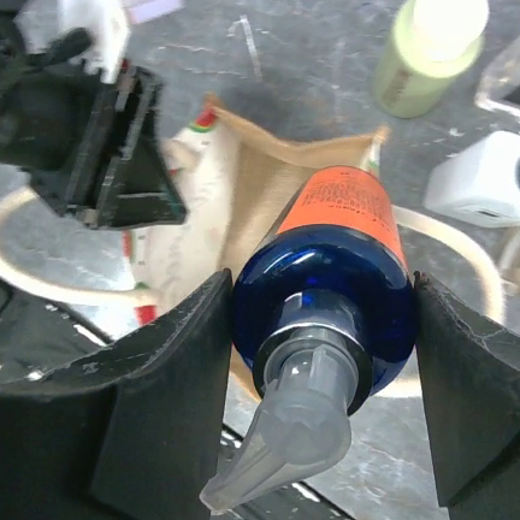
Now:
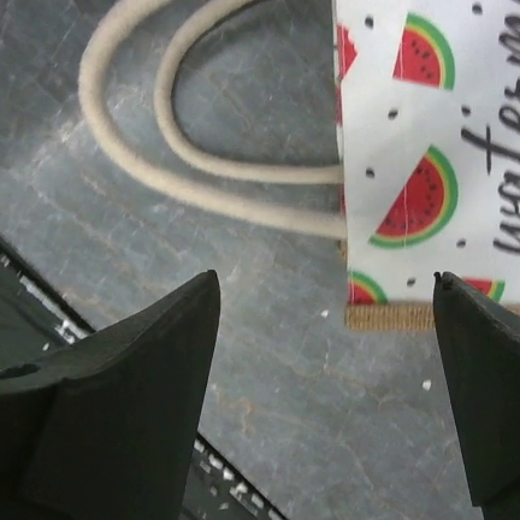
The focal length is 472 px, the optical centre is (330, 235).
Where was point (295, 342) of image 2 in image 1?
hidden
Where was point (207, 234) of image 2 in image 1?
hidden
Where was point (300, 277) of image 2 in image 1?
hidden
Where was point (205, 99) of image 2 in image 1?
hidden
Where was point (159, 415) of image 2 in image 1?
on the gripper
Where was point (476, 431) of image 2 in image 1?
on the gripper
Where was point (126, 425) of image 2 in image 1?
on the gripper
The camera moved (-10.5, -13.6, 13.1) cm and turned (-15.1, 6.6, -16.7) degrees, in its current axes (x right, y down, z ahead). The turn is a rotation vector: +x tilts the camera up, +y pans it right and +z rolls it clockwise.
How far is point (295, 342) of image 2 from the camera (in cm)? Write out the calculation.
Match in image 1: hidden, so can't triangulate
Depth ≈ 32.3 cm
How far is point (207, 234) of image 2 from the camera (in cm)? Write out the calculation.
Match in image 1: hidden, so can't triangulate
Depth ≈ 29.5 cm
